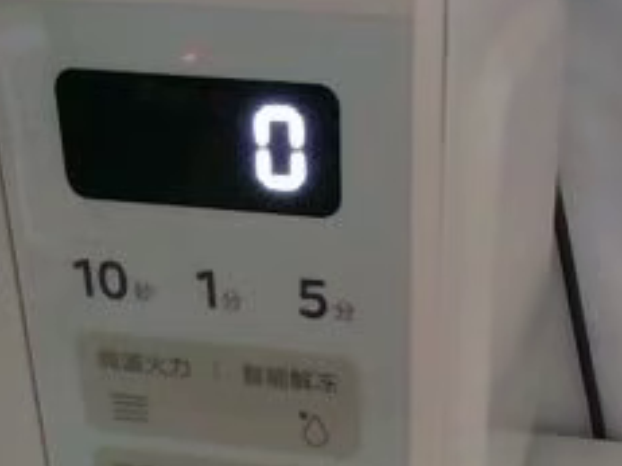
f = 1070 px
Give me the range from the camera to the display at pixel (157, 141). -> ~7.5 inches.
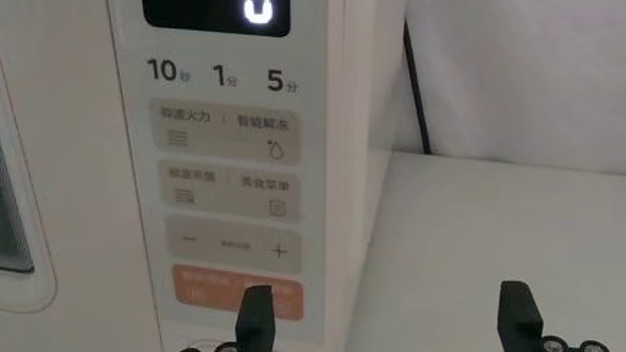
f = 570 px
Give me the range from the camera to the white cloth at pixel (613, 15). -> ~17.7 inches.
